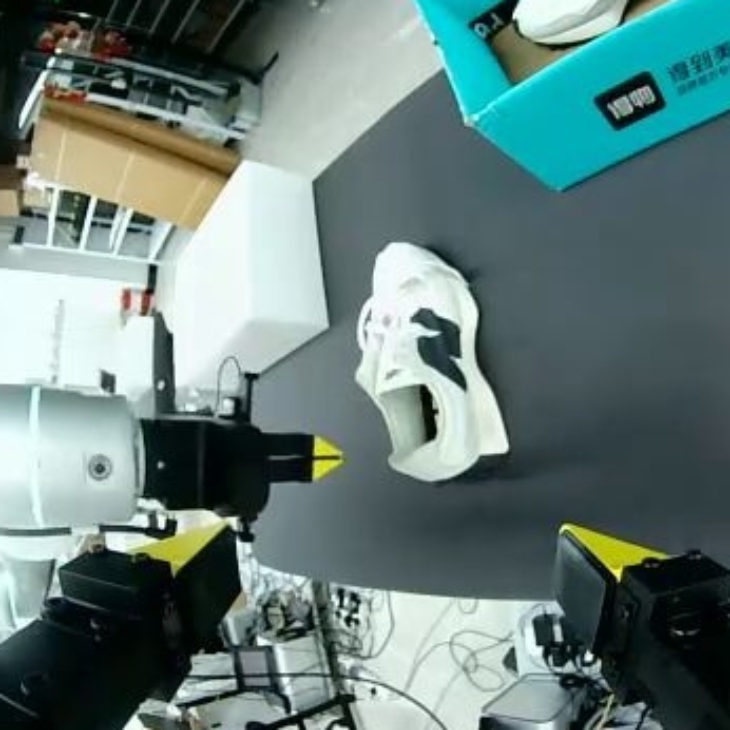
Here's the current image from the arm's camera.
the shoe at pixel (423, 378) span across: 131 millimetres
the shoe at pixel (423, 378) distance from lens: 432 millimetres
